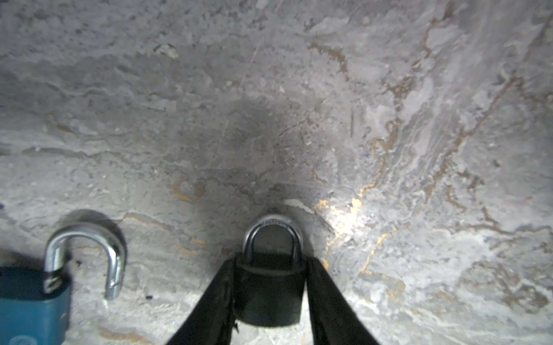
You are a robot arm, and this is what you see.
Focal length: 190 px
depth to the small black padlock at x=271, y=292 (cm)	8.2
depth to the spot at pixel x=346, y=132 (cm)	8.2
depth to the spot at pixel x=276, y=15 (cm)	7.3
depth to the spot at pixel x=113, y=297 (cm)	9.8
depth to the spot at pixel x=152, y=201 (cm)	9.0
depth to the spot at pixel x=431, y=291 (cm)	9.9
